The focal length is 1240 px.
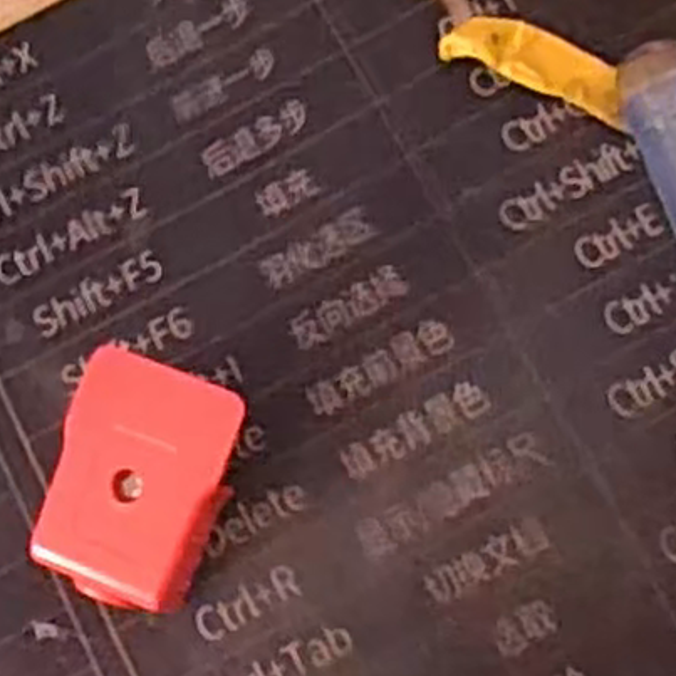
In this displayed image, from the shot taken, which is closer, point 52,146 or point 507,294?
point 507,294

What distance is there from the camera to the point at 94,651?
0.215m

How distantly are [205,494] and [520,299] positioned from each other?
0.063 m

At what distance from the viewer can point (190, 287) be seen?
0.228 metres

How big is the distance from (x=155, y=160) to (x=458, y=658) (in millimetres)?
107

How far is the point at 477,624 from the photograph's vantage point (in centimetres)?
20.5

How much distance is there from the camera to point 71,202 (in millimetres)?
236

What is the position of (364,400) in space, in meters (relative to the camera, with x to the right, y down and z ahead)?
(0.005, 0.011, 0.216)

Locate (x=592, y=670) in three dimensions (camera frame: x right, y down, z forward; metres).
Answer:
(0.042, 0.055, 0.201)

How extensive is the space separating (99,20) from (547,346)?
108 mm

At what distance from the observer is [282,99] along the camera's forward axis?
235 mm

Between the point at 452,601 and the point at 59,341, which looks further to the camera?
the point at 59,341

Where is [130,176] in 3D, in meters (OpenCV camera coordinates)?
(-0.039, -0.030, 0.236)

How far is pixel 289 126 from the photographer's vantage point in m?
0.233

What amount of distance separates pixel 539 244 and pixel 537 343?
1.8 cm

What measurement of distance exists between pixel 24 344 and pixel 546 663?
0.359 ft

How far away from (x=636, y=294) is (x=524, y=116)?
0.038 m

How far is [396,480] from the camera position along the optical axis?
0.694ft

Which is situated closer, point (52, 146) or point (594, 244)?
point (594, 244)

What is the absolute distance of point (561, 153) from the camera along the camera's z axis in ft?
0.719

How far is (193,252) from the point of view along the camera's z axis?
230 mm
